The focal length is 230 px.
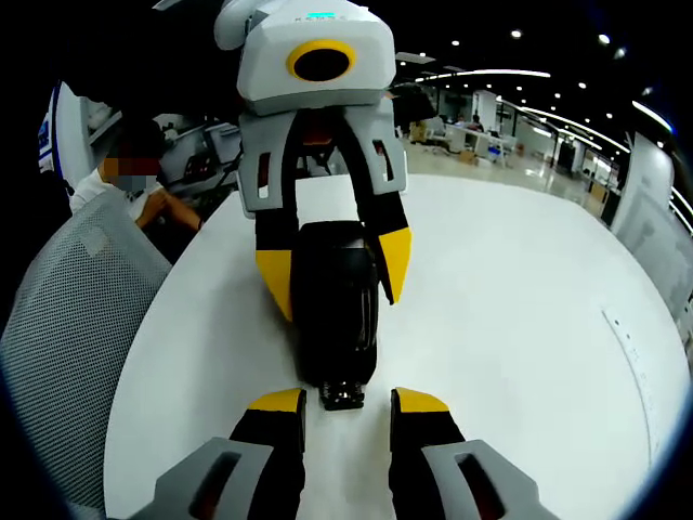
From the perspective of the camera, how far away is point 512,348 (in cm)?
15.3

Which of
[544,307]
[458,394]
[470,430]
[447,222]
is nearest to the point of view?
[470,430]

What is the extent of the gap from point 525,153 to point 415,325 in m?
5.977

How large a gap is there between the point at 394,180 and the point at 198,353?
200 mm

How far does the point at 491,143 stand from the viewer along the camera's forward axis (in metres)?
3.172

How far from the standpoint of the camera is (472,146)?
10.748ft

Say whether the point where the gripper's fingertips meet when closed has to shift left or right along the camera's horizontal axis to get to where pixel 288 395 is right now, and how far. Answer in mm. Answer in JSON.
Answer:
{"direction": "left", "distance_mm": 32}

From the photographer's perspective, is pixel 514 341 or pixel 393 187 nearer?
pixel 393 187

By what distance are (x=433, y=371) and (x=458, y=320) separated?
5.6 cm

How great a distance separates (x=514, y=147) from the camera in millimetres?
3614

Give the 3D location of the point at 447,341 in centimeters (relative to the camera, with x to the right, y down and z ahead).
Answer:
(7.8, 5.2, 16.5)

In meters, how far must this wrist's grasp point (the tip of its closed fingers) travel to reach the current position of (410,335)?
0.066

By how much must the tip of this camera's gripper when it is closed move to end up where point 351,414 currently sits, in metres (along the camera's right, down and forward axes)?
(-0.003, 0.026, 0.002)

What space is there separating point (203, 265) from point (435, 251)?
0.943 feet

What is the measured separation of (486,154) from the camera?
10.858 feet

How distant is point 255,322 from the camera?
18.5 cm

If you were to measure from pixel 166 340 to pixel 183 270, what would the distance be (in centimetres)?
11.6

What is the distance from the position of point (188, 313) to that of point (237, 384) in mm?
104

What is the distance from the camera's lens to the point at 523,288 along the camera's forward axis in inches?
8.04

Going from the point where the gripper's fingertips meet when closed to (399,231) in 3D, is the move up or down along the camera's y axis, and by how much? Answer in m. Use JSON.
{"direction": "up", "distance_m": 0.088}

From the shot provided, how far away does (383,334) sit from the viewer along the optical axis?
0.569 ft

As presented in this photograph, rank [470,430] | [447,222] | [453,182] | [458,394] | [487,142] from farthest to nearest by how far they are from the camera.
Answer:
[487,142] → [453,182] → [447,222] → [458,394] → [470,430]

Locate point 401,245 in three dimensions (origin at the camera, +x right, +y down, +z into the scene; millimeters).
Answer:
(31, -19, 135)

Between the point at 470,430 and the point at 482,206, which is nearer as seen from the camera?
the point at 470,430

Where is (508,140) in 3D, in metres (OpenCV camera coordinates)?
(3.180, -2.728, 3.174)

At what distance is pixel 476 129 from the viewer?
3.283 metres

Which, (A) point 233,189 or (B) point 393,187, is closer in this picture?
(B) point 393,187
